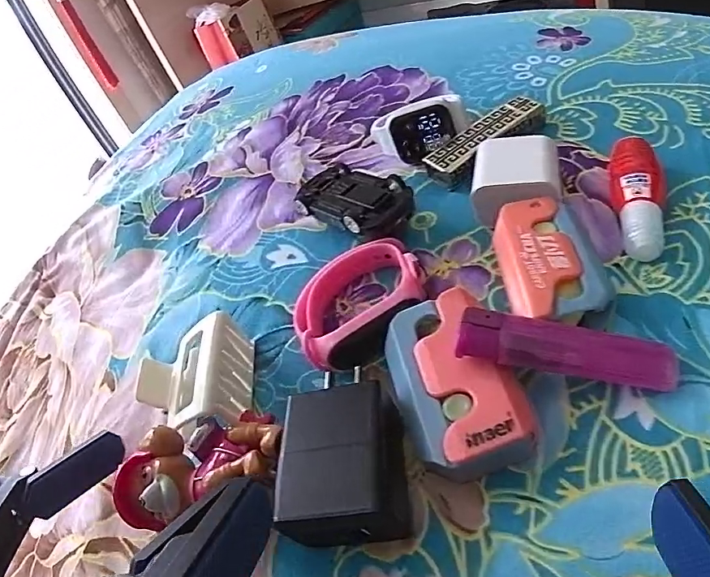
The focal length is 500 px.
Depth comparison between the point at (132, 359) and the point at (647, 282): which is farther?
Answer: the point at (132, 359)
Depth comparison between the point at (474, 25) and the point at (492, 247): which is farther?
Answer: the point at (474, 25)
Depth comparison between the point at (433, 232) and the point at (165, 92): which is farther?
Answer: the point at (165, 92)
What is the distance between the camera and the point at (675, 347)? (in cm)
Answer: 15.8 cm
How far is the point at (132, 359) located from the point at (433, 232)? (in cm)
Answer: 18.6 cm
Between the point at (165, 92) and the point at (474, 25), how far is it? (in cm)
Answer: 136.6 cm
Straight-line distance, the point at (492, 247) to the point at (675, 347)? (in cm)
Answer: 9.8 cm
